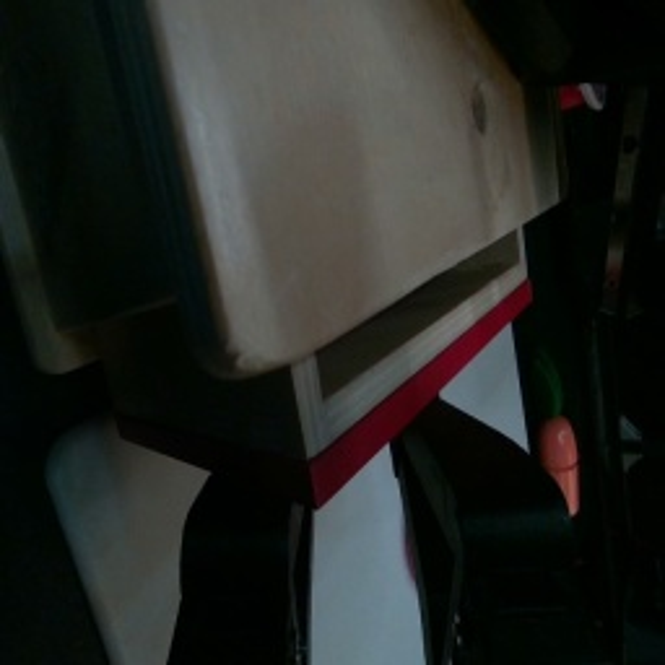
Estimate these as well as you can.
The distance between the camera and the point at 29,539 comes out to 0.11 m.
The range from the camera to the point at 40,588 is 0.12 m.
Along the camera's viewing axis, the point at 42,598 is 0.12 m out.
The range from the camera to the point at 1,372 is 0.11 m.
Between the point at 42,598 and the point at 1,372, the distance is 0.05 m.
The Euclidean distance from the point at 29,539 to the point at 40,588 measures 0.01 m.
